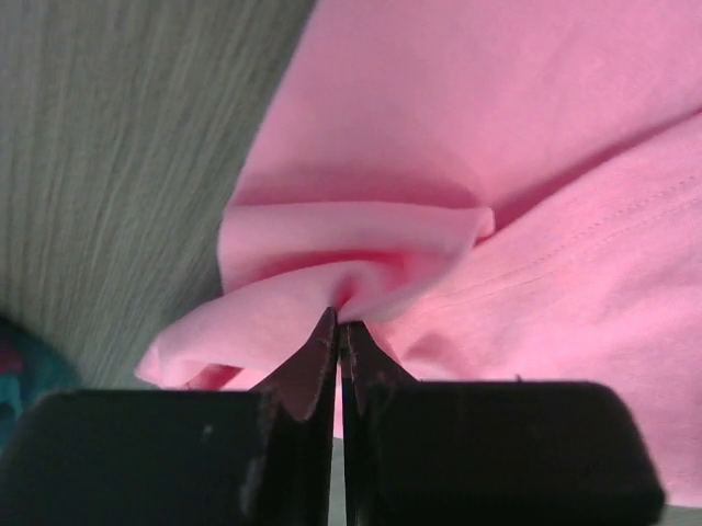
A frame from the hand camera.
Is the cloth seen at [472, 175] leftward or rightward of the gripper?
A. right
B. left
A. right
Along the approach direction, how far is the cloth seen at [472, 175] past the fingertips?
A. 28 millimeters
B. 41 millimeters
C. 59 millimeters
A. 28 millimeters
